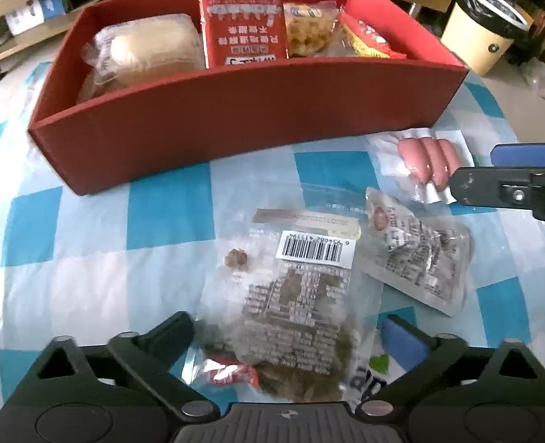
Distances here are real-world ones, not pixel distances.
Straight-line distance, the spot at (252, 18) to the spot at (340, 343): 204 mm.
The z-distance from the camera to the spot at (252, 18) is 173 mm.
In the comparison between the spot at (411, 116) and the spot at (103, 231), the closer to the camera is the spot at (103, 231).
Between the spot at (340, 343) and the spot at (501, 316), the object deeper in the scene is the spot at (501, 316).
